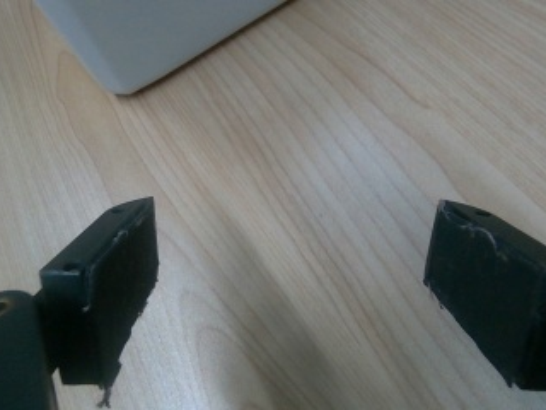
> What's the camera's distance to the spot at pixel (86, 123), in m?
0.179 metres.
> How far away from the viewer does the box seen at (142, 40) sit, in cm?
15.7 centimetres.
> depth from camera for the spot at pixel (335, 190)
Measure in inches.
6.0 inches.
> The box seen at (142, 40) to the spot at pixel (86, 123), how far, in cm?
5.2 centimetres.
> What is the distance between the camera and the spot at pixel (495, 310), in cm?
7.6 centimetres.
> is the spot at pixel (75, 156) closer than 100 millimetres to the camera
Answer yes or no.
No.
